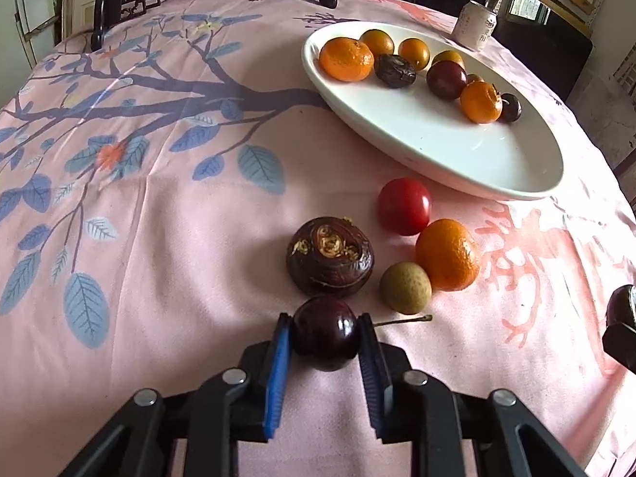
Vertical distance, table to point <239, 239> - 0.0 centimetres
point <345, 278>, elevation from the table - 1.7 centimetres
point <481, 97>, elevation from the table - 3.6 centimetres
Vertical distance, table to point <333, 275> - 1.7 centimetres
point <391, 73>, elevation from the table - 2.1 centimetres
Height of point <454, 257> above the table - 2.5 centimetres
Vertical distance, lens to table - 13.1 centimetres
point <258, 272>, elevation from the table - 0.0 centimetres
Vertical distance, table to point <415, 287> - 1.9 centimetres
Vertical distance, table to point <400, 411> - 5.2 centimetres
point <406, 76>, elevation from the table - 2.2 centimetres
